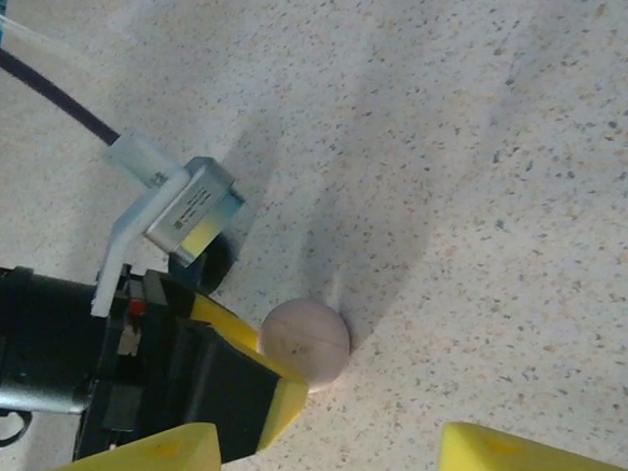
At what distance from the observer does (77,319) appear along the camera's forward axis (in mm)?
193

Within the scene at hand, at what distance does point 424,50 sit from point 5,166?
0.58 meters

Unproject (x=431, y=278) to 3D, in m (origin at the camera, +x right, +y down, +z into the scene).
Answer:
(0.057, 0.021, 0.236)

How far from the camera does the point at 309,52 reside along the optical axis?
0.32 meters

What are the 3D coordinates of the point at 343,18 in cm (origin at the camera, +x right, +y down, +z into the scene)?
(1.8, -13.2, 30.4)

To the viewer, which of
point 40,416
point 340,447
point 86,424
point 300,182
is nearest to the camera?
point 86,424

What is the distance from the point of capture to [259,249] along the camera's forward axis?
1.029 ft

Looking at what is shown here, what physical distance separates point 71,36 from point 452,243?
1.721ft

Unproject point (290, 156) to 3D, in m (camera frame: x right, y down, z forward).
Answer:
(-0.014, -0.049, 0.311)

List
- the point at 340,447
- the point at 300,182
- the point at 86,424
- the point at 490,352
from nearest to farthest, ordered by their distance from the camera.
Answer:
the point at 86,424 → the point at 490,352 → the point at 340,447 → the point at 300,182

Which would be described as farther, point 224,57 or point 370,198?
point 224,57

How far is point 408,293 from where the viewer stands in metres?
0.24

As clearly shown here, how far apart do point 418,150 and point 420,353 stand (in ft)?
0.34

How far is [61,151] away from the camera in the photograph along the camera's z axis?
0.53 metres

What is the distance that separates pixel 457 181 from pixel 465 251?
35mm

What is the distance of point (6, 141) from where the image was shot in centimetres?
63.9

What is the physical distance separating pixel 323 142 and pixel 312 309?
10.4 centimetres

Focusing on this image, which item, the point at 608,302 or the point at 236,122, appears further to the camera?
the point at 236,122

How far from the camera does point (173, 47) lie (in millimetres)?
420

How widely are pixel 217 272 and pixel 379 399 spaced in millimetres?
142

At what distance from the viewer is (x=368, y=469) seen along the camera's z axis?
0.24 metres

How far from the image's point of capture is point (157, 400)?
18.9 cm

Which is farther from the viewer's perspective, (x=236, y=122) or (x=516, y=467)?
(x=236, y=122)
